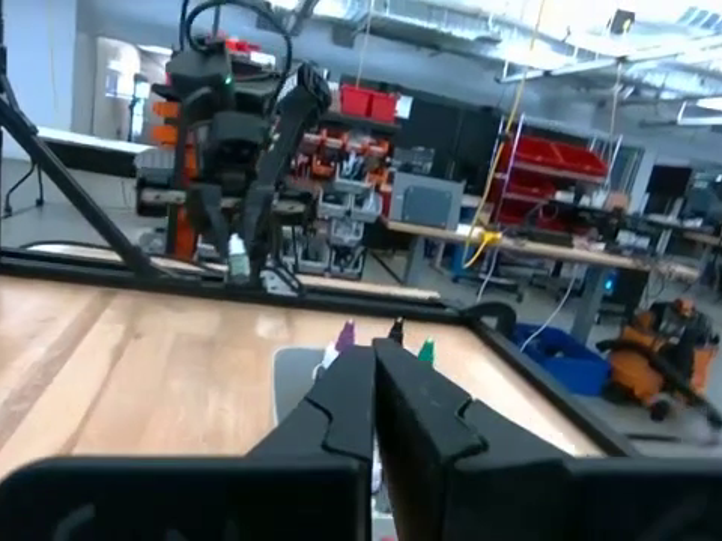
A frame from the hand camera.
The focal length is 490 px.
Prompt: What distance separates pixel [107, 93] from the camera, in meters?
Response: 4.263 meters

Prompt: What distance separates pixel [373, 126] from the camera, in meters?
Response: 2.269 meters

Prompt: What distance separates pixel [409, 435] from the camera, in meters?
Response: 0.075 meters

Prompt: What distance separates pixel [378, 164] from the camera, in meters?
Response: 2.335 meters

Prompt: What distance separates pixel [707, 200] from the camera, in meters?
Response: 4.758 meters

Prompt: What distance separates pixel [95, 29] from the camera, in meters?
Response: 4.139 meters

